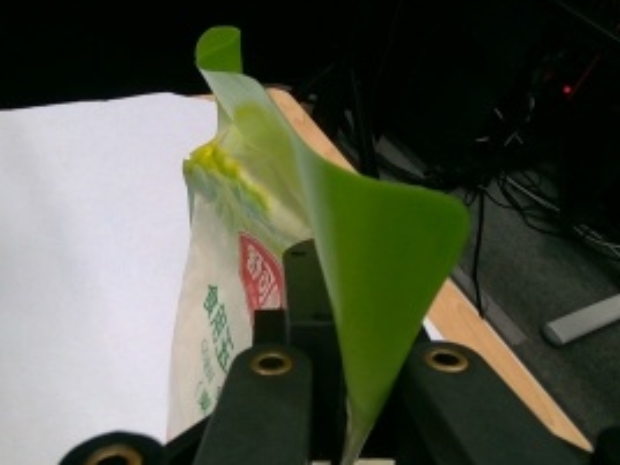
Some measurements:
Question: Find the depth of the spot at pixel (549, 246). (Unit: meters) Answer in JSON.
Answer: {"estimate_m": 1.76}

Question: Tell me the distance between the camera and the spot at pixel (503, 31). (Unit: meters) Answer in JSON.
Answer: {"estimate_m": 1.47}

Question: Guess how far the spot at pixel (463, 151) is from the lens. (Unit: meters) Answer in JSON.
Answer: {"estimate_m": 1.73}

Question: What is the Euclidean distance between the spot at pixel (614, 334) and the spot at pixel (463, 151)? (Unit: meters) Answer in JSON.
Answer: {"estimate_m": 0.73}

